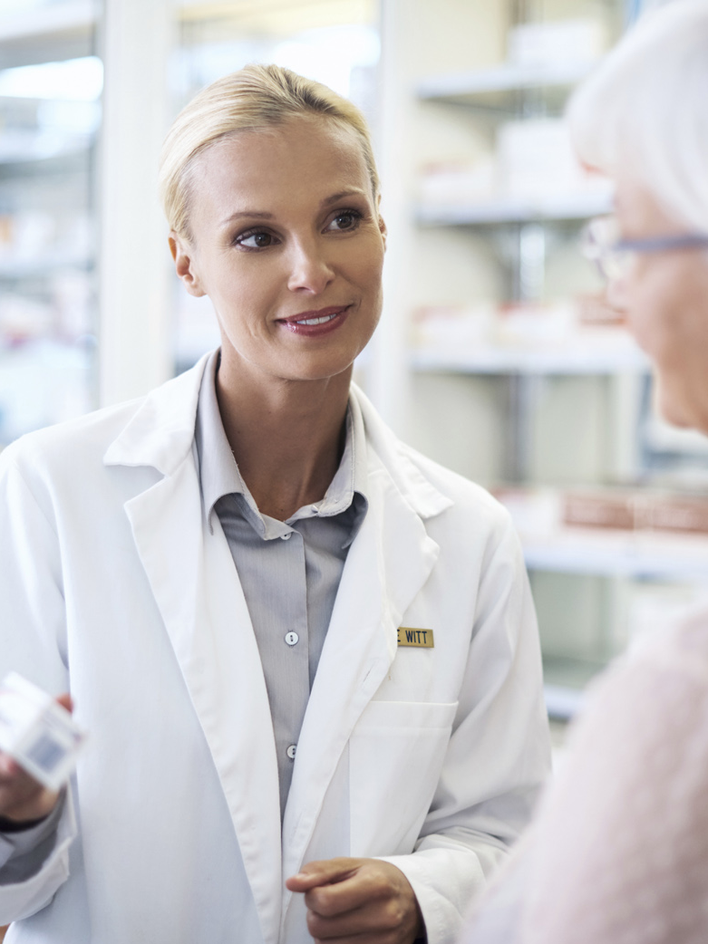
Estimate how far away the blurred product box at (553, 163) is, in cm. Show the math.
Edges: (500, 184), (609, 184)
Physical size ≈ 30.2 cm
Size in pixels = 609 - 500 = 109 px
Focal length ≈ 1190 px
Distance = focal length * physical size / size in pixels = 1190 * 30.2 / 109 = 329.7 cm
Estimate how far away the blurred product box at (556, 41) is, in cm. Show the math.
Edges: (507, 47), (606, 37)
Physical size ≈ 27.3 cm
Size in pixels = sqrt((606 - 507)^2 + (47 - 37)^2) = 100 px
Distance = focal length * physical size / size in pixels = 1190 * 27.3 / 100 = 324.9 cm
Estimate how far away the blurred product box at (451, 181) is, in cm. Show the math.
Edges: (417, 185), (495, 178)
Physical size ≈ 22.4 cm
Size in pixels = sqrt((495 - 417)^2 + (185 - 178)^2) = 78 px
Distance = focal length * physical size / size in pixels = 1190 * 22.4 / 78 = 341.7 cm
